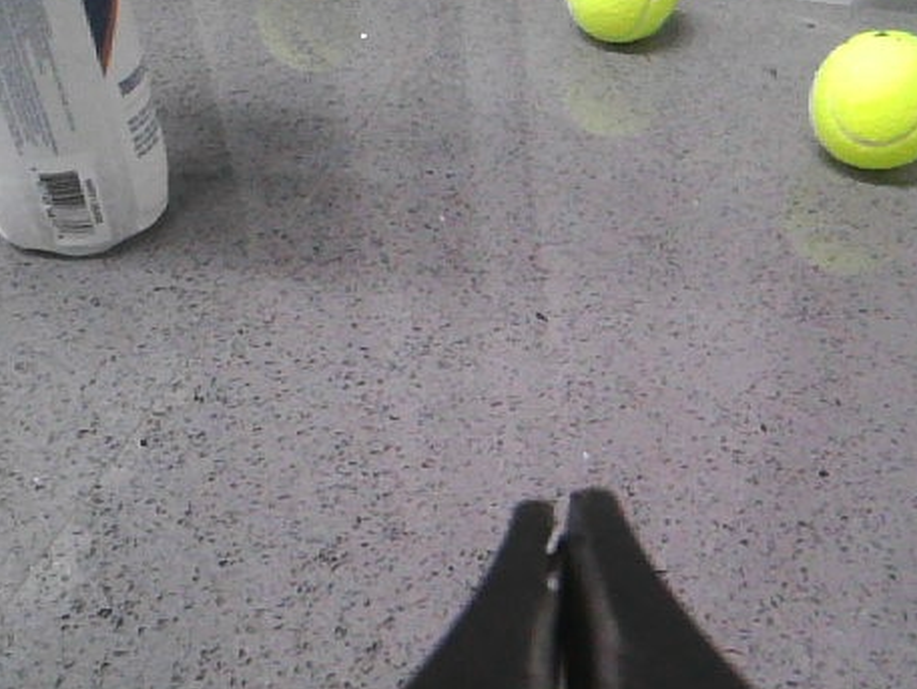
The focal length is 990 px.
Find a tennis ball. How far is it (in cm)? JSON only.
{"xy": [883, 87], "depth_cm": 46.5}
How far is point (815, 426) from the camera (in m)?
0.360
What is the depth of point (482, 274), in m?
0.419
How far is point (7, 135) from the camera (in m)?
0.372
